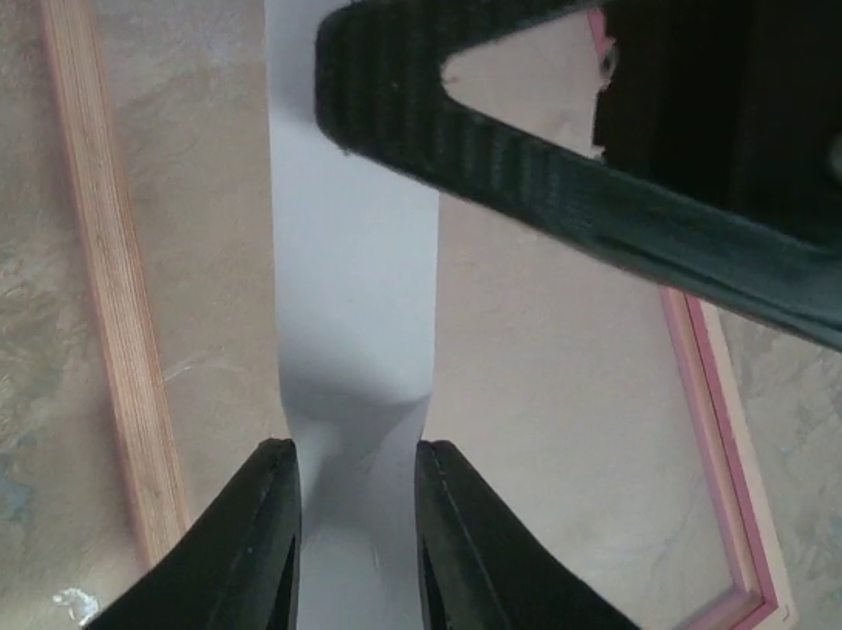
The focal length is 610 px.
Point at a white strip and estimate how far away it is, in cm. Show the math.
Location: (353, 224)
Edge pixels: (275, 259), (434, 259)
Size in pixels = 434 - 275 = 159 px
Physical size: about 2.5 cm
Depth = focal length * physical size / size in pixels = 610 * 2.5 / 159 = 9.6 cm
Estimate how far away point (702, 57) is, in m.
0.09
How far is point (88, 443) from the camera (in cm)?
21.0
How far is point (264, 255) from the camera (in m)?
0.25
